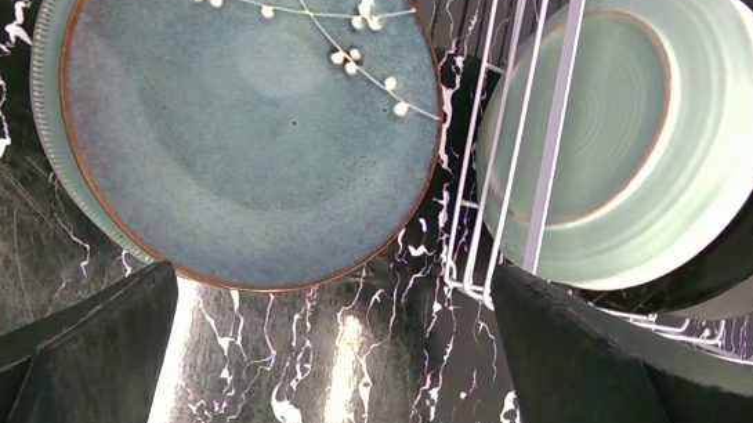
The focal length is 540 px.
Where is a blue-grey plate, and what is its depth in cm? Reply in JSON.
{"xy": [236, 89], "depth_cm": 30.1}
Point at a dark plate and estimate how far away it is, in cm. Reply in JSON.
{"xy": [744, 249], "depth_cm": 27.5}
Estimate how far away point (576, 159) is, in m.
0.319
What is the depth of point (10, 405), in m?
0.074
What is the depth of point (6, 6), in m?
0.280
